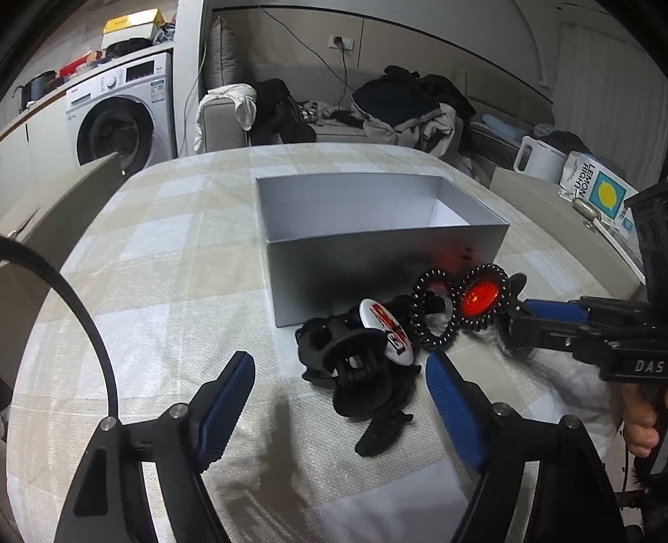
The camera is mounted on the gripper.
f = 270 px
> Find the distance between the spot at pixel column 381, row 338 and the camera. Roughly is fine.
12 centimetres
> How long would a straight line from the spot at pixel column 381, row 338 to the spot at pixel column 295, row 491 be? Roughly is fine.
8 centimetres
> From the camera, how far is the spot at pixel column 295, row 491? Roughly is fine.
9 centimetres
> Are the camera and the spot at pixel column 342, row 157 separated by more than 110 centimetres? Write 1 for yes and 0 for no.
0
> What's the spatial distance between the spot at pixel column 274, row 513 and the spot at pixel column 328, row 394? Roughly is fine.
7 centimetres
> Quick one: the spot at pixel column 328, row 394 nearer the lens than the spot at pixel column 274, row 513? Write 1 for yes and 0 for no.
0
